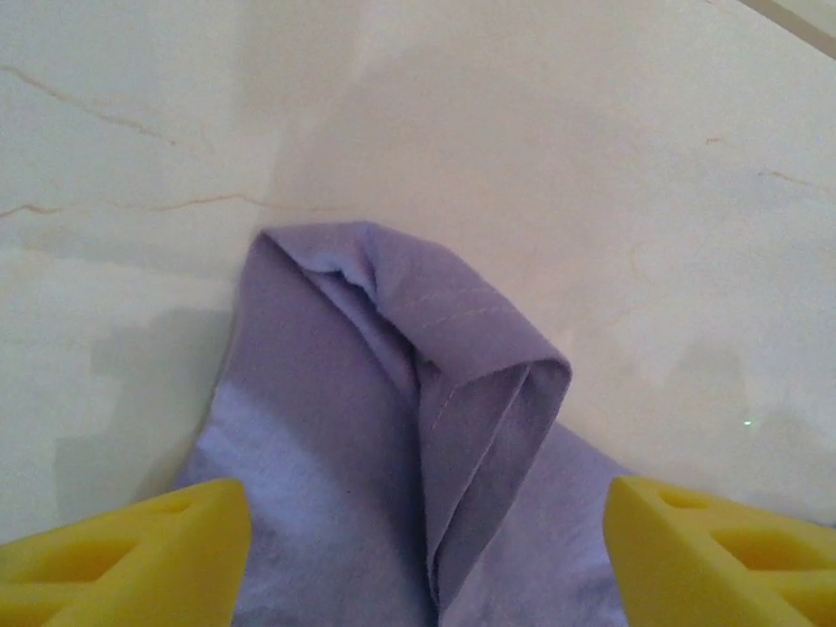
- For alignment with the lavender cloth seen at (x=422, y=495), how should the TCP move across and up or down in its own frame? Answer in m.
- 0.001 m left, 0.032 m down.
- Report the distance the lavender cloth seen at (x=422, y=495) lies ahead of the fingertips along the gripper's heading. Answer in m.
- 0.034 m forward.
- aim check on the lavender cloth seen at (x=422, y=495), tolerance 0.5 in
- No
